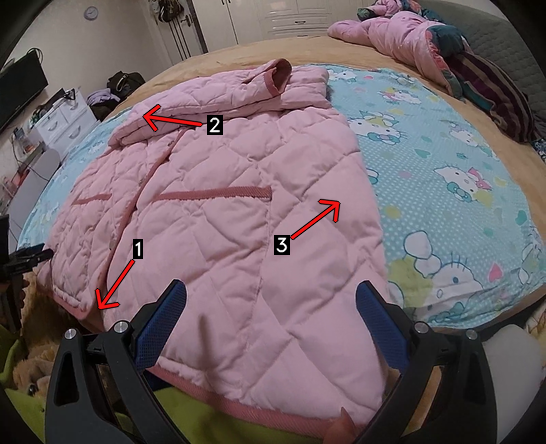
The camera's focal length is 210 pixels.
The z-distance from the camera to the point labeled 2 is 0.316 metres.
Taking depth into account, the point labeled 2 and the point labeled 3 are 0.389 metres apart.
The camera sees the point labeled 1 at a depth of 0.159 metres.
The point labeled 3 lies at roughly 0.158 metres from the camera.
